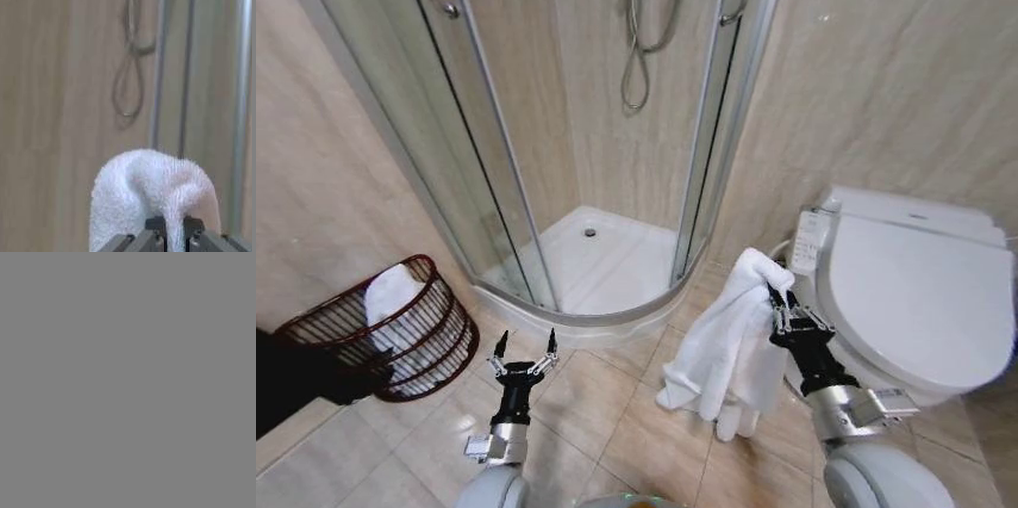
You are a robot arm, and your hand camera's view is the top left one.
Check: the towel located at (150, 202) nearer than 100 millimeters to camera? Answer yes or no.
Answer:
No
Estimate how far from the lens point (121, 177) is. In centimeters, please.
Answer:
23.2
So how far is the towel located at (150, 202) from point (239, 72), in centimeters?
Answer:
80.2
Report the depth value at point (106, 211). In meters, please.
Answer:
0.228
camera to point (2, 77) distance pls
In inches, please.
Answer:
46.1
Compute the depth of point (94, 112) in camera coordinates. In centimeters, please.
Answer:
128.4
